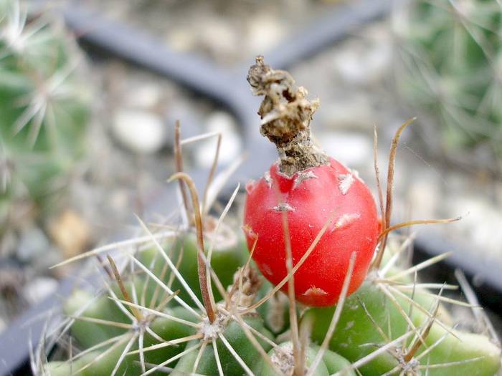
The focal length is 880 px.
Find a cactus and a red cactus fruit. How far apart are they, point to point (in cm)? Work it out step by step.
Cactus: pixel (254, 309), depth ≈ 6.7 cm
Red cactus fruit: pixel (305, 200), depth ≈ 6.4 cm
Difference in the image plane ≈ 0.9 cm
Depth difference = 6.7 - 6.4 = 0.3 cm
Total distance = sqrt(difference in the image plane^2 + depth difference^2) = sqrt(0.9^2 + 0.3^2) = 0.9 cm
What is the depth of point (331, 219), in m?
0.063
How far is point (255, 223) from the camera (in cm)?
6.5
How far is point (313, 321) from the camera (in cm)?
7.2
